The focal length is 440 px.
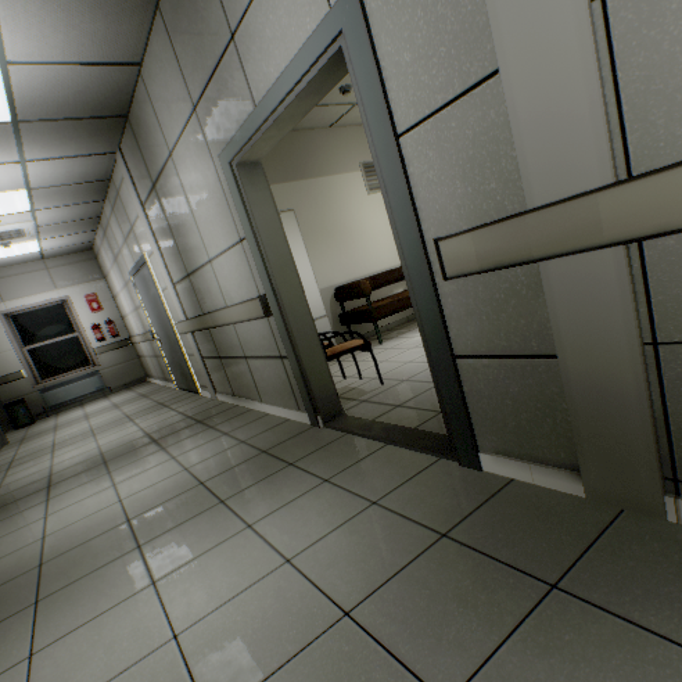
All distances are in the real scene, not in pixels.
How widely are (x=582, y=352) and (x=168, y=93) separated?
388 centimetres

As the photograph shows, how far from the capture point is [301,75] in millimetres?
2318

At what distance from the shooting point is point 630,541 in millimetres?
1393

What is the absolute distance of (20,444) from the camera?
768 cm

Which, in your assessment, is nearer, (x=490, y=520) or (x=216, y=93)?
(x=490, y=520)

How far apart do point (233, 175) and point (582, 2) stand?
258cm

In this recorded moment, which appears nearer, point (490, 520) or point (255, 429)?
point (490, 520)

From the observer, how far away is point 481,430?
209 centimetres

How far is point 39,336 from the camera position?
10556 millimetres

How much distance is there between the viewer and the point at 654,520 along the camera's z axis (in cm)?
145

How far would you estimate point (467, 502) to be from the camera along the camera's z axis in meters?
1.92

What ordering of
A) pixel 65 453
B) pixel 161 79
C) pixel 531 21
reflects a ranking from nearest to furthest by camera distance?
pixel 531 21
pixel 161 79
pixel 65 453

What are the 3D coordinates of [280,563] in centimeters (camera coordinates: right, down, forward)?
(-26, 100, 193)

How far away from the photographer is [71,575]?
8.09 ft

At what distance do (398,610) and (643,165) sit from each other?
1567 mm

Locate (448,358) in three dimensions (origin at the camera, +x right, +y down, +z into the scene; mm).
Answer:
(520, 90, 2081)

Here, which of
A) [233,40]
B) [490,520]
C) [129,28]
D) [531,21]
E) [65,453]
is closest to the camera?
[531,21]

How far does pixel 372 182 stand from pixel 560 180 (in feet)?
21.3

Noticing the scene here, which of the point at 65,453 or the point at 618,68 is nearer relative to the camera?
the point at 618,68

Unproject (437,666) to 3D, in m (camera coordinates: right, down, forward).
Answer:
(0.28, 0.93, 1.19)

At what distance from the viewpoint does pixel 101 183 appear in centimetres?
677

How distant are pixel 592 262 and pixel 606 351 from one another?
30 cm

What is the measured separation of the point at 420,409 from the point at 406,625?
2.00 m
